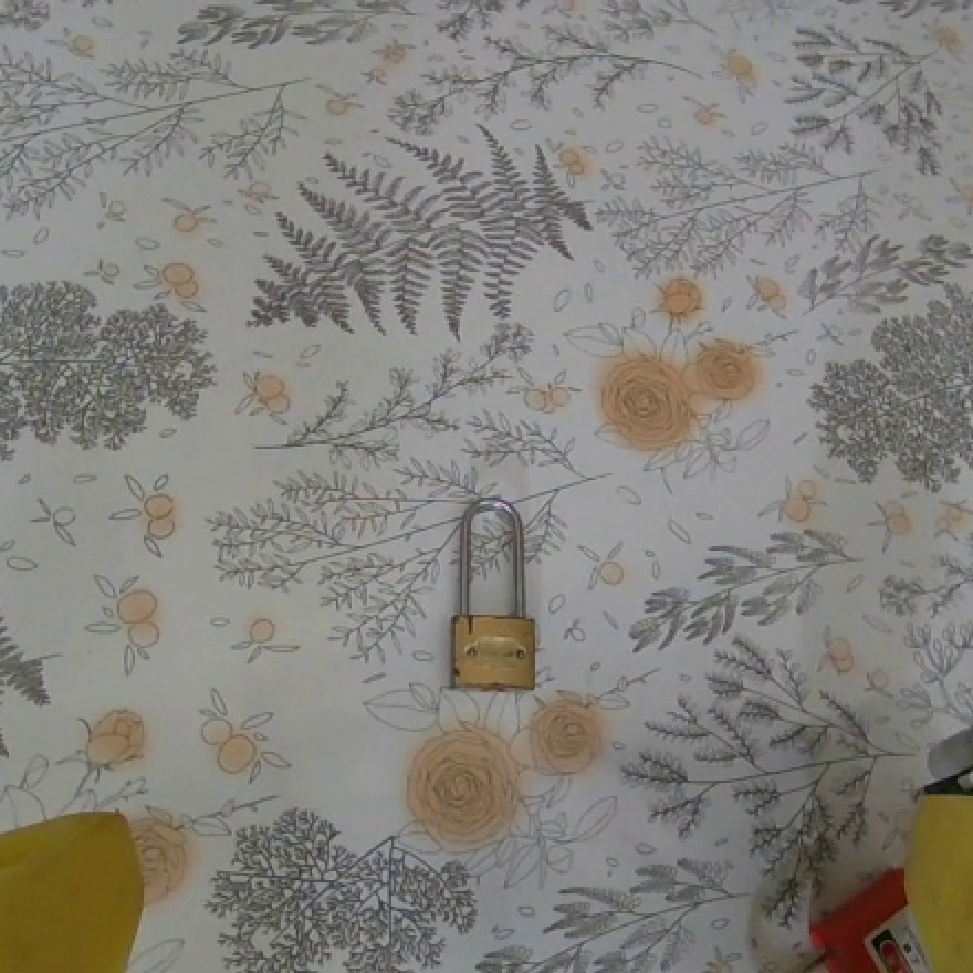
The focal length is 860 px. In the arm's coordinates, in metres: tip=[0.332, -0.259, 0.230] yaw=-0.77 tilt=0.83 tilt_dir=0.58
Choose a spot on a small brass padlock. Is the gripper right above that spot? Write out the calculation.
Small brass padlock: pixel (494, 651)
Where the gripper would land: (370, 849)
Gap right in the picture ≈ 0.039 m
Gap up in the picture ≈ 0.066 m
Picture right, in the arm's axes = (cos(yaw), sin(yaw)) = (cos(-0.77), sin(-0.77)) = (0.718, -0.696)
Picture up, in the arm's axes = (-sin(yaw), cos(yaw)) = (0.696, 0.718)
Move = gap right × picture right + gap up × picture up = 0.039 × (0.718, -0.696) + 0.066 × (0.696, 0.718) = (0.074, 0.020) m
Target = tip + move = (0.332, -0.259) + (0.074, 0.020) = (0.406, -0.239) m
Distance to move = √(0.074² + 0.020²) = 0.077 m
Lined up (within 0.02 m)? 0.077 ≥ 0.02, so no
